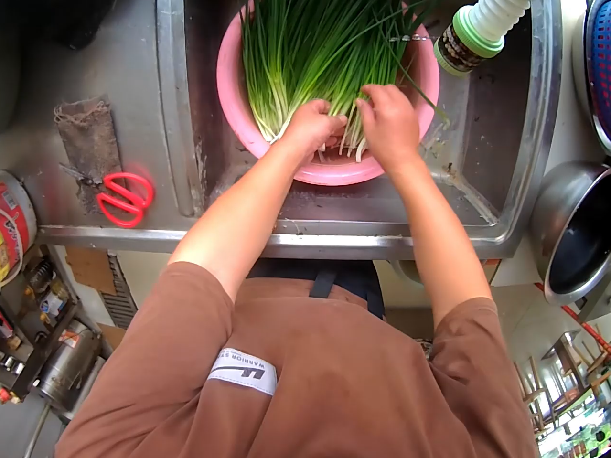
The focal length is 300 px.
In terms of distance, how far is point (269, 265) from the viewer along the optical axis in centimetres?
59.7

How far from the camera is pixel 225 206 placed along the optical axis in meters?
0.326

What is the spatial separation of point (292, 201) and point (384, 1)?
369mm

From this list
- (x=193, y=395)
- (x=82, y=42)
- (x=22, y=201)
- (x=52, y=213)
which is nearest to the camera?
(x=193, y=395)

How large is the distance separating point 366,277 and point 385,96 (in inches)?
15.14

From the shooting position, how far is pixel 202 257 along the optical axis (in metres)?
0.293

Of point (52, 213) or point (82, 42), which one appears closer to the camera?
point (82, 42)

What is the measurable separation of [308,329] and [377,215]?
232 millimetres

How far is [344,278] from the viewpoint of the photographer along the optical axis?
22.56 inches

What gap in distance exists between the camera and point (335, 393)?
222 millimetres

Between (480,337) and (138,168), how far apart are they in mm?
498

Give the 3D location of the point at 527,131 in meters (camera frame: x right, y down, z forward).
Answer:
(0.369, -0.155, 0.363)

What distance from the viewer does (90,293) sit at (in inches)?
62.90

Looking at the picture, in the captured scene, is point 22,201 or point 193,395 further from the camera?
point 22,201

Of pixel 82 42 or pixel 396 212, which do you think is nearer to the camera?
pixel 82 42

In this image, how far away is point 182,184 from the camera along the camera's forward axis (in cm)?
39.5

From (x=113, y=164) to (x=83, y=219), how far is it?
245 millimetres

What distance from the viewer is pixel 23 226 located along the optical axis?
0.368 metres

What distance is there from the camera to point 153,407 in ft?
0.527

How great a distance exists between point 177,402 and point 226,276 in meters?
0.161

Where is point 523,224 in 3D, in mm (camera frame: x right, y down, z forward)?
(411, -8, 443)

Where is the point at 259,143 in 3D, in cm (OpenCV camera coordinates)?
(-7.3, -13.9, 46.1)

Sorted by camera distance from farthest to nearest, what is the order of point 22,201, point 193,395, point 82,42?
point 22,201 → point 82,42 → point 193,395
